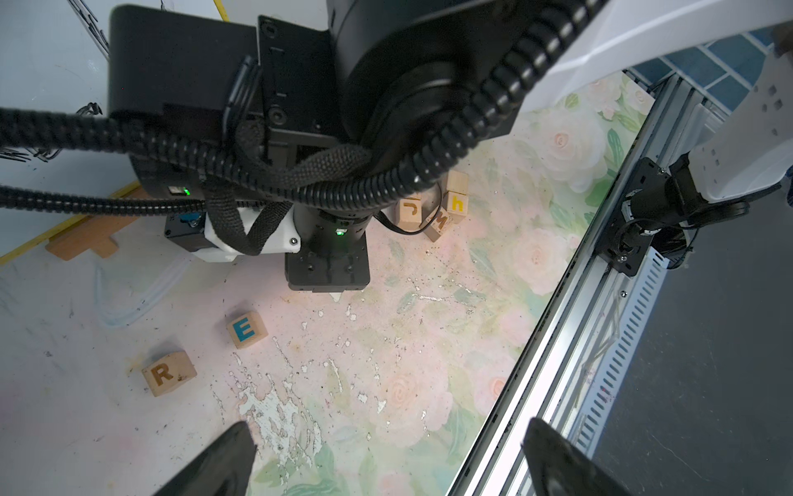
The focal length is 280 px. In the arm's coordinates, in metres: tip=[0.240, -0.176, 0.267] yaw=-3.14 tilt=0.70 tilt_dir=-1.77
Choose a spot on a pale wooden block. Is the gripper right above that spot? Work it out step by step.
Pale wooden block: pixel (455, 200)
Going straight down, the gripper lands at: (353, 357)
Gap right in the picture ≈ 0.128 m
Gap up in the picture ≈ 0.187 m
Picture right, in the arm's axes = (cos(yaw), sin(yaw)) = (cos(-3.14), sin(-3.14)) = (-1.000, -0.002)
Picture up, in the arm's axes = (-sin(yaw), cos(yaw)) = (0.002, -1.000)
Move = gap right * picture right + gap up * picture up = 0.128 * (-1.000, -0.002) + 0.187 * (0.002, -1.000) = (-0.128, -0.187) m
Target = tip + move = (0.240, -0.176) + (-0.128, -0.187) = (0.112, -0.363) m
Distance to move = sqrt((-0.128)^2 + (-0.187)^2) = 0.227 m
Lined up (within 0.02 m)? 0.227 >= 0.02, so no
